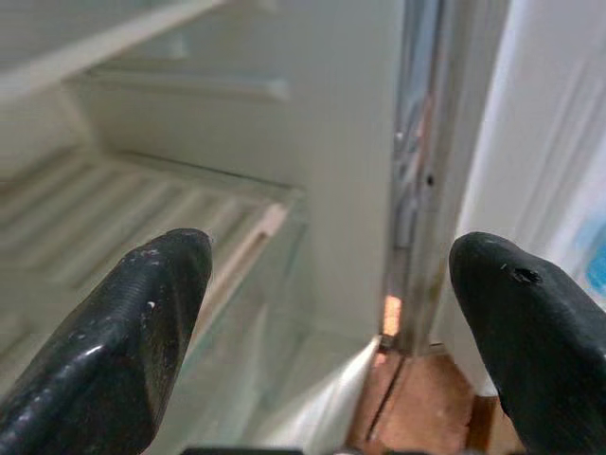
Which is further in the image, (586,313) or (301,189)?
(301,189)

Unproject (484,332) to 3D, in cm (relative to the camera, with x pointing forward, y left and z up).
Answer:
(8.4, -3.9, -2.3)

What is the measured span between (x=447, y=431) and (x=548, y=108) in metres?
0.396

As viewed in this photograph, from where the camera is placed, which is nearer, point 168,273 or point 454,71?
point 168,273

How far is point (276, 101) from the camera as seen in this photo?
0.282m

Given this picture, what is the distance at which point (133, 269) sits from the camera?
0.230 ft

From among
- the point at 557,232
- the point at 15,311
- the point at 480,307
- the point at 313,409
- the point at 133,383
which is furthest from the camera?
the point at 313,409

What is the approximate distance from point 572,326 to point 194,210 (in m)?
0.273

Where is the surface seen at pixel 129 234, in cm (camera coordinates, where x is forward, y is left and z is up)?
(28.5, 13.0, -0.6)

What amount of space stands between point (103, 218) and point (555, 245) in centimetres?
36.5

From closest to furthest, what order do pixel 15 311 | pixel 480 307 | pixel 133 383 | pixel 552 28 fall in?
1. pixel 133 383
2. pixel 480 307
3. pixel 552 28
4. pixel 15 311

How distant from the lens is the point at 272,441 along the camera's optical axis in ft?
1.313

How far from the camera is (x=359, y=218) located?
0.332m

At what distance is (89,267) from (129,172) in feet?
0.360

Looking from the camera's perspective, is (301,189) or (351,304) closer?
(301,189)

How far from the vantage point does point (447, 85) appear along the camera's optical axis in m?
0.227

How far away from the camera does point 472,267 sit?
0.299 feet

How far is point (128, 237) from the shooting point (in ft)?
0.928

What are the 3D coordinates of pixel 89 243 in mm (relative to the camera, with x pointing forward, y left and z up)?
(280, 157, -12)

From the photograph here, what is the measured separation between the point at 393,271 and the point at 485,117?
0.179 meters

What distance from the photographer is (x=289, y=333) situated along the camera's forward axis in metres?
0.477

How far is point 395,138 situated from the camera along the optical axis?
0.879 ft

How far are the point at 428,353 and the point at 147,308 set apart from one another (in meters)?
0.441
